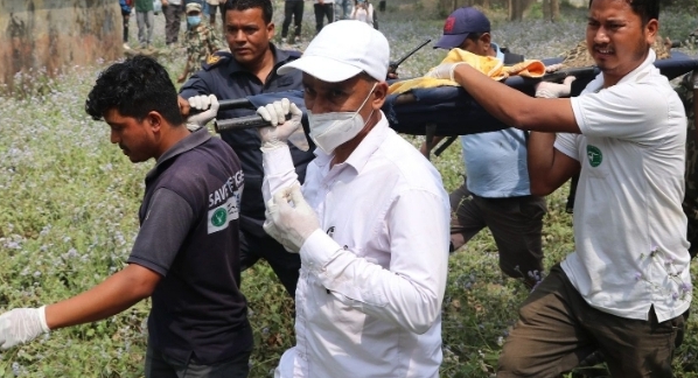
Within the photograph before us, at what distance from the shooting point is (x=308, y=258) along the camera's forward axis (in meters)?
2.45

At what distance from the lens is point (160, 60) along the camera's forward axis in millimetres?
15539

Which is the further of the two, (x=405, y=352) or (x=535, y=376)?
(x=535, y=376)

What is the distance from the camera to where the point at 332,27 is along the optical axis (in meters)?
2.60

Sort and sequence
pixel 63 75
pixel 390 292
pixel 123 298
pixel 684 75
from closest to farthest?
pixel 390 292 < pixel 123 298 < pixel 684 75 < pixel 63 75

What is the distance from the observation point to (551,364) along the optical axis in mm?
3382

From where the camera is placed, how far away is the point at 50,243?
20.3 ft

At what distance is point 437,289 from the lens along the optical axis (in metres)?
2.38

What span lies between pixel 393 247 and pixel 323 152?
1.54 ft

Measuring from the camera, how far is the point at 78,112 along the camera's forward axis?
34.0 ft

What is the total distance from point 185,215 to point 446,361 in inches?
75.7

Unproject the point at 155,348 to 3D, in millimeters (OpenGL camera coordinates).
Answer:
(-700, -577, -3280)

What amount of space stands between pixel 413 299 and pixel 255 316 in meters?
2.92

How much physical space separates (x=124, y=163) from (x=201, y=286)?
5484mm

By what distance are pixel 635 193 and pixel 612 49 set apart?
0.52 metres

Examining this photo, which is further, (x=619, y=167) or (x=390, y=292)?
(x=619, y=167)

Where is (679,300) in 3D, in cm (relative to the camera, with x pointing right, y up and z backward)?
(121, -41, -327)

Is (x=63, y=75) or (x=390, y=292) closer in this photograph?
(x=390, y=292)

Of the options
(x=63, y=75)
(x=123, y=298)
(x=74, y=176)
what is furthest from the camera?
(x=63, y=75)

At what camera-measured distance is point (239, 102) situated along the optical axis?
348 centimetres

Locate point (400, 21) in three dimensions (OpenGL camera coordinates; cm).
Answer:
(183, 589, -3129)

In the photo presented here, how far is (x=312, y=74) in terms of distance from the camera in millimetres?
2508

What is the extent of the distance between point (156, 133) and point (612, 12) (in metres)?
1.66
